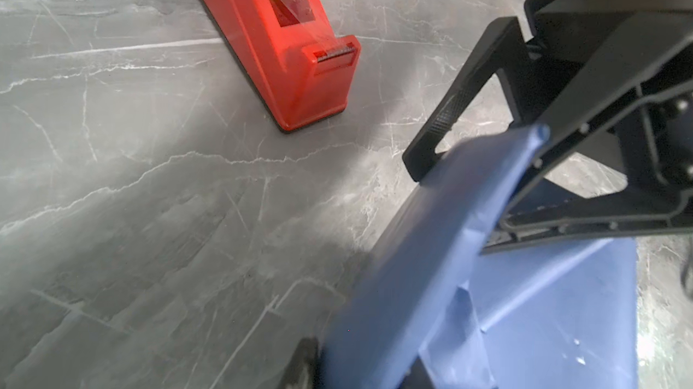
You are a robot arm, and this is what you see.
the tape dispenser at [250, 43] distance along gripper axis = 0.206 m.
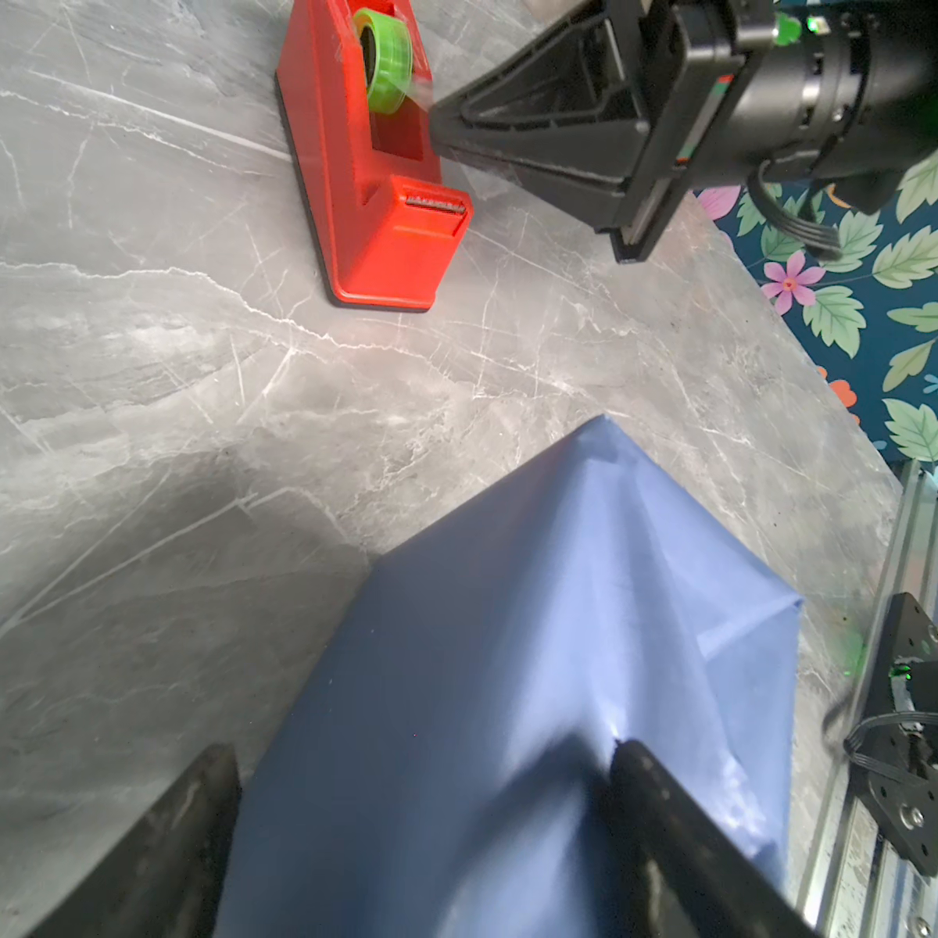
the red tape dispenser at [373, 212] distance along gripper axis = 0.204 m.
